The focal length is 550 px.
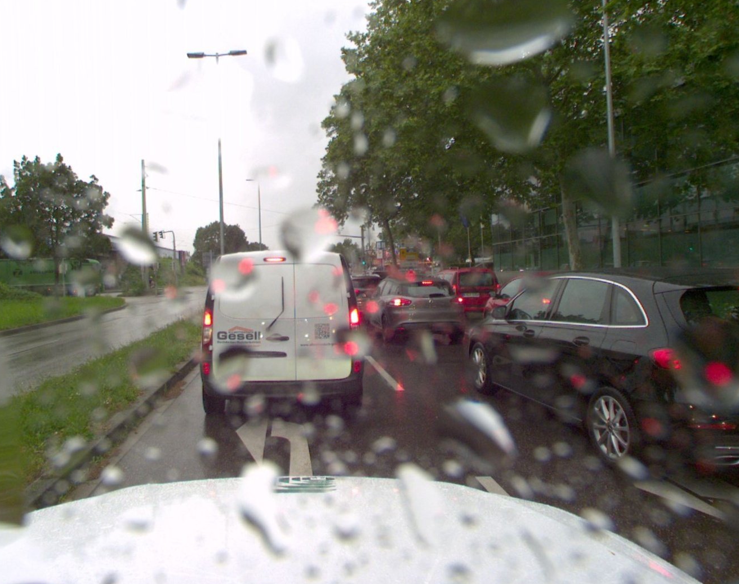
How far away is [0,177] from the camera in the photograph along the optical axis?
28.2 m

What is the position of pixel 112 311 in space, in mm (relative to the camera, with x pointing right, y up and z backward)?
(-14101, -1052, -27825)

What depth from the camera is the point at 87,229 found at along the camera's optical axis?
1115 inches

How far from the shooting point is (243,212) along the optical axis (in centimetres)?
548

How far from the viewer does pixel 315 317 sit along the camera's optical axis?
560 centimetres

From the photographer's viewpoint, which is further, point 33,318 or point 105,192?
point 105,192

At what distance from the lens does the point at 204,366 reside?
5.32 m

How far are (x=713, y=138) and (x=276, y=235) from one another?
50.6ft

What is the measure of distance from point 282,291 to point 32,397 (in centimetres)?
289

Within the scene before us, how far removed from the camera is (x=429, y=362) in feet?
38.6

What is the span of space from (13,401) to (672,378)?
6.53m

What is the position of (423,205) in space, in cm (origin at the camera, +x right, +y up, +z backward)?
(284, 512, -3318)

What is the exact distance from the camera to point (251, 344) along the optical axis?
18.1ft

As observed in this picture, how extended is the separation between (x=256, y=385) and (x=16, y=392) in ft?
10.9

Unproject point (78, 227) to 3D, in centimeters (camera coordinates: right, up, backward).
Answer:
(-1649, 356, -2833)

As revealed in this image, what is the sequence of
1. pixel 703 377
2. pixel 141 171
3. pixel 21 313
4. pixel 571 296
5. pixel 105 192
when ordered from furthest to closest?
pixel 141 171
pixel 105 192
pixel 21 313
pixel 571 296
pixel 703 377

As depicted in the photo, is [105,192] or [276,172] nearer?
[276,172]

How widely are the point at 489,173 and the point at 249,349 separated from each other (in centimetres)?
2081

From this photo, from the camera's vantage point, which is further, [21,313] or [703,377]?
[21,313]

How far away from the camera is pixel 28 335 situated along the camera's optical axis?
19128 millimetres

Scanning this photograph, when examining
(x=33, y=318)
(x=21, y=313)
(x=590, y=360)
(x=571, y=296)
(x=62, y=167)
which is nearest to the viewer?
(x=590, y=360)

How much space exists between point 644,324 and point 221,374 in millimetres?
3683

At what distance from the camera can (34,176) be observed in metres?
28.6
